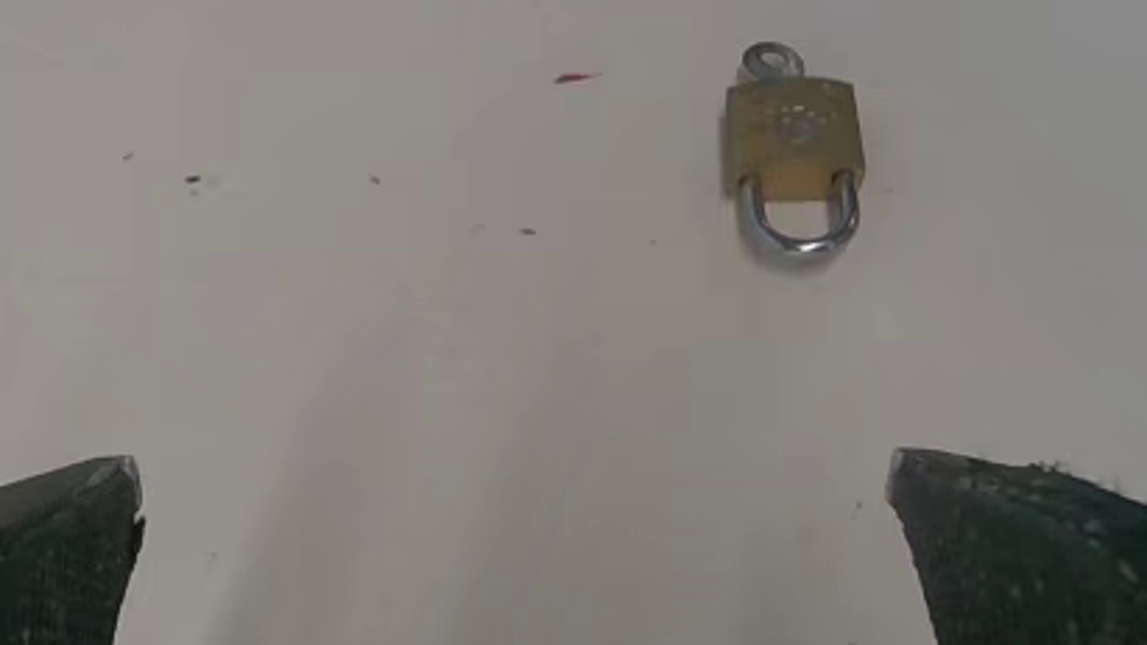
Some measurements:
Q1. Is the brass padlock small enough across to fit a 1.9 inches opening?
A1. Yes.

